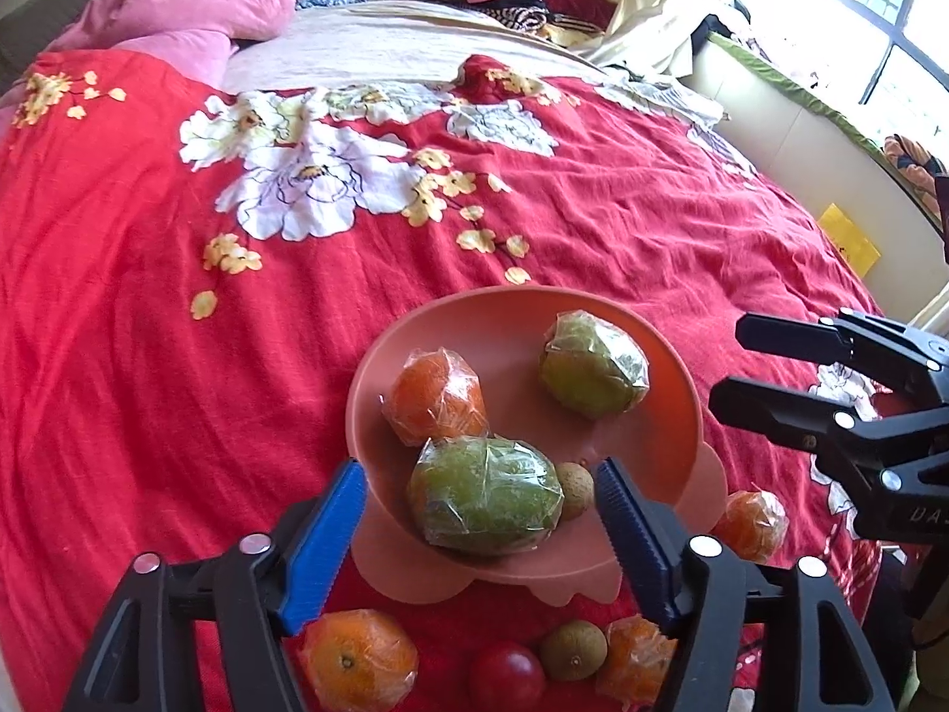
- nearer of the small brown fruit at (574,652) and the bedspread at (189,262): the small brown fruit
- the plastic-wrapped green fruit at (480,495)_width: 5.5 centimetres
